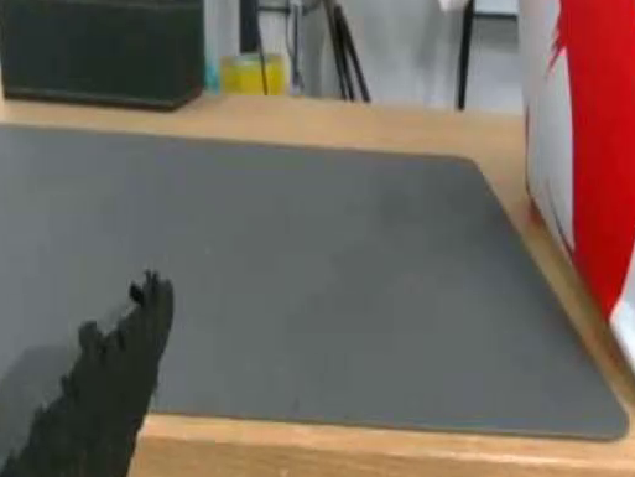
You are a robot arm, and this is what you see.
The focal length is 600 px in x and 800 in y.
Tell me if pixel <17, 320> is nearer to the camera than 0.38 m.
yes
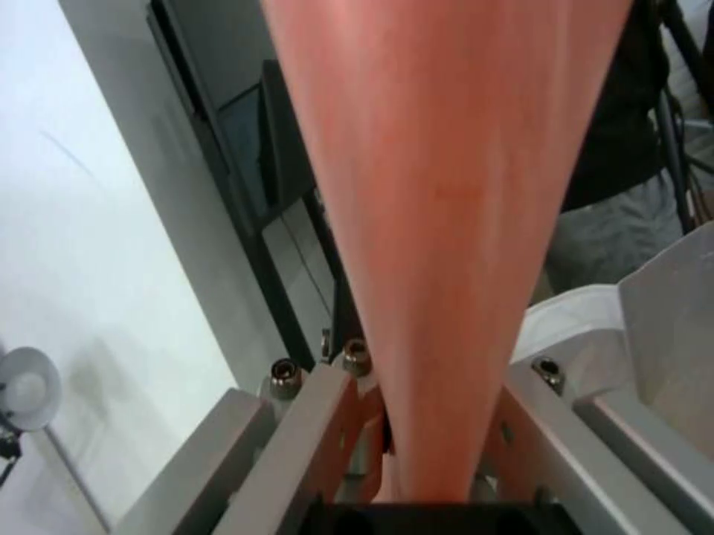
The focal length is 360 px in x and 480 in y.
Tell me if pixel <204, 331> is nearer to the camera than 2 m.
yes
